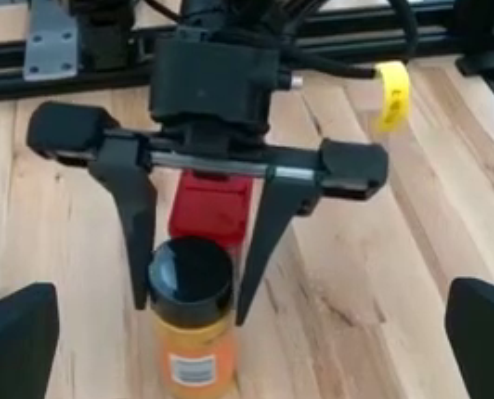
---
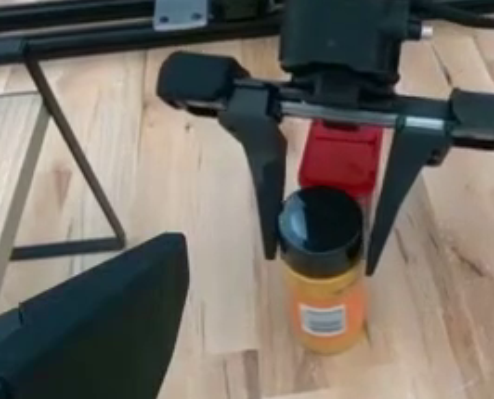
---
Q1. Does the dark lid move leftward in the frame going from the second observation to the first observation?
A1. yes

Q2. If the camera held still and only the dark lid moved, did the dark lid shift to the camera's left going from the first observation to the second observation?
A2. no

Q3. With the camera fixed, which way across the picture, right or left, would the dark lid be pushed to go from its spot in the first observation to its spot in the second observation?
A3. right

